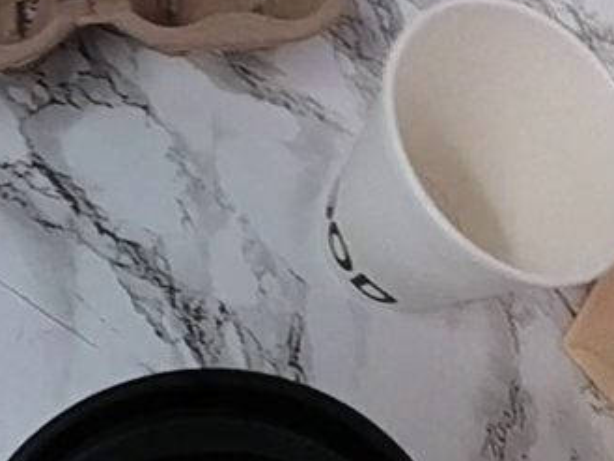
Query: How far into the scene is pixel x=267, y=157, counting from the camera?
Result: 10.7 inches.
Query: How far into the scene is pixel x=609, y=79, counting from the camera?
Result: 7.4 inches.
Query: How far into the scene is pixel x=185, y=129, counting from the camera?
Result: 10.5 inches.
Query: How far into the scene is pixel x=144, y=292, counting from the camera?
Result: 9.5 inches.
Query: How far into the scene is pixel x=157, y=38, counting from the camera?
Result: 9.0 inches.
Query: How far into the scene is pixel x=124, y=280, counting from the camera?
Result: 9.5 inches.
